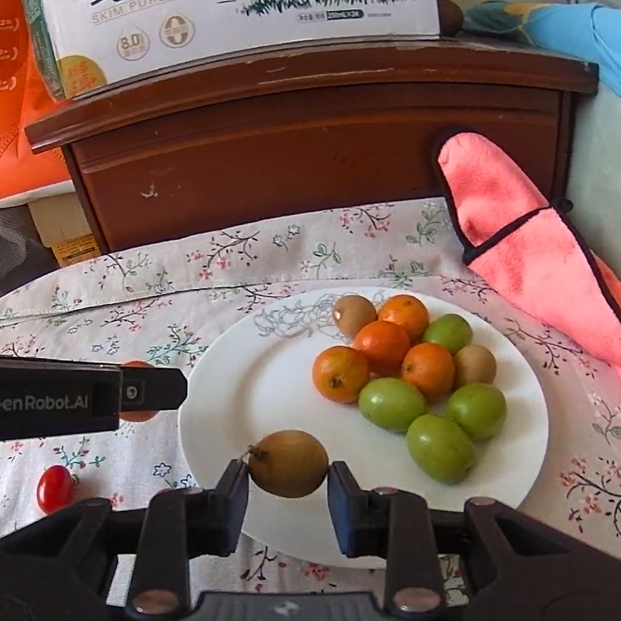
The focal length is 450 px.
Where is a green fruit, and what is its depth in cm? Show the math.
Pixel: (388, 403)
Edges: (372, 422), (410, 384)
Apparent size = sqrt((410 - 372)**2 + (422 - 384)**2) = 54 px
Real size ~ 2.7 cm
Depth = focal length * real size / apparent size = 450 * 2.7 / 54 = 22.5 cm
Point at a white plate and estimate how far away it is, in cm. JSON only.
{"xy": [250, 387], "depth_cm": 26.5}
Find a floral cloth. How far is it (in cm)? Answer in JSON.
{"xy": [611, 486], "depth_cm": 18.2}
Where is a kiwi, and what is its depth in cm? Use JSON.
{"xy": [475, 362], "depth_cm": 22.7}
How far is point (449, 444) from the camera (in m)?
0.19
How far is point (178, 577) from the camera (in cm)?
6.3
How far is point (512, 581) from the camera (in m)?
0.06
